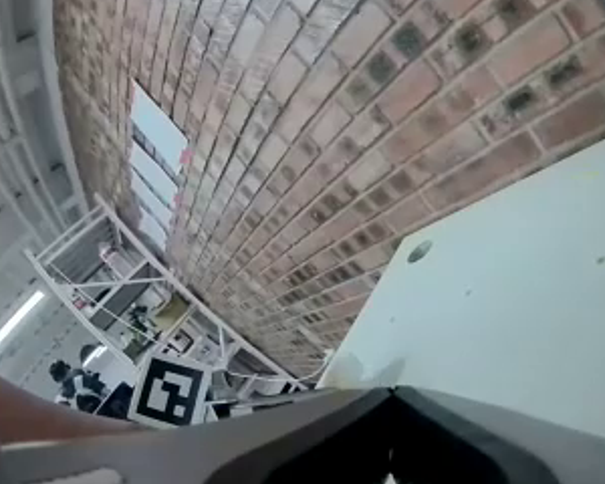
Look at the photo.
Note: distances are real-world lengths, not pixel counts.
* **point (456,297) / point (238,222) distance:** 86.4 centimeters
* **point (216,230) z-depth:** 124.8 centimeters
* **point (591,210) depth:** 22.6 centimeters
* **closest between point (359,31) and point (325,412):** Point (325,412)
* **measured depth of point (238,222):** 108.4 centimeters
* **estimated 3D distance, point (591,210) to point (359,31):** 43.1 centimeters
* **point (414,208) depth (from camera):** 58.8 centimeters
